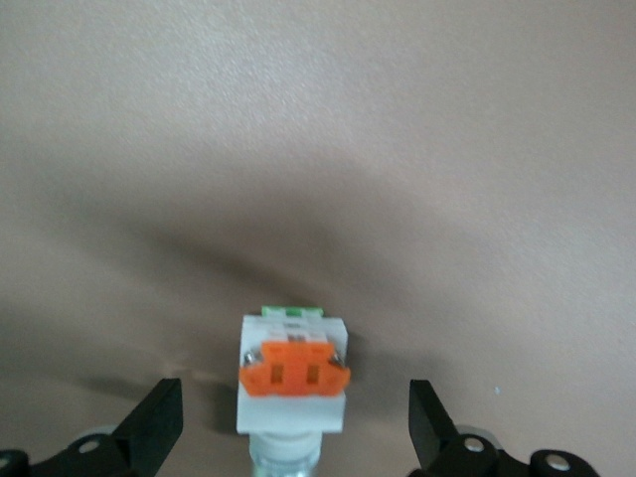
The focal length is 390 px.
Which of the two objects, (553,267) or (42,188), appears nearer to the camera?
(42,188)

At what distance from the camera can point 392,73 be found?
0.13 m

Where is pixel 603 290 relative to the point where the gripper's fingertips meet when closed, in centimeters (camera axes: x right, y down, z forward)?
(13.3, -4.1, 0.2)

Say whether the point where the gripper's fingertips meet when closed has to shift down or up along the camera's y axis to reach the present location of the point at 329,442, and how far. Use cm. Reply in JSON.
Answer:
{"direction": "down", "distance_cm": 2.6}

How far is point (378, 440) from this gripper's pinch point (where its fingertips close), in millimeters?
45

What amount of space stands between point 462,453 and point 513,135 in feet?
0.36

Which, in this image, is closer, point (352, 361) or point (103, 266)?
point (103, 266)

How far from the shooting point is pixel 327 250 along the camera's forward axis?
14.6cm

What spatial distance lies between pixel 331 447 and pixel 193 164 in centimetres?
13.3

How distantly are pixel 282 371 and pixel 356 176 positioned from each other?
7.3cm

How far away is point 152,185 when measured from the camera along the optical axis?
13.3 centimetres

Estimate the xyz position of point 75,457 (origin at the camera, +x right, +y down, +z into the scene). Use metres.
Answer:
(-0.064, 0.056, 0.099)

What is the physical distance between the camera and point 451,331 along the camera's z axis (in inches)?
6.37

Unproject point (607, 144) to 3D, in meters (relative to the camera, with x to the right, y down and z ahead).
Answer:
(0.112, -0.038, 0.149)

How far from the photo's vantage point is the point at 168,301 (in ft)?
0.47

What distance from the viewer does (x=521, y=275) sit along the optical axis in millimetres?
159

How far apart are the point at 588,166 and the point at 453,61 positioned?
70mm

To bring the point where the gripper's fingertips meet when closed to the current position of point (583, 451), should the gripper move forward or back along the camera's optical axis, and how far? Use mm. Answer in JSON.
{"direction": "forward", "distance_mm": 23}

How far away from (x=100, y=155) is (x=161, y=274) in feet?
0.15

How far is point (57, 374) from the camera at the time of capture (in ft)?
0.48

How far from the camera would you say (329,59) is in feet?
0.42

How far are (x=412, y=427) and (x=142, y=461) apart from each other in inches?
3.68

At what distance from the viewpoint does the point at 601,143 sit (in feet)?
0.49

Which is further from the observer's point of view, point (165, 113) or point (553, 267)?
point (553, 267)

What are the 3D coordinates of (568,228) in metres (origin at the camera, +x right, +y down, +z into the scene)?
(0.101, -0.006, 0.156)
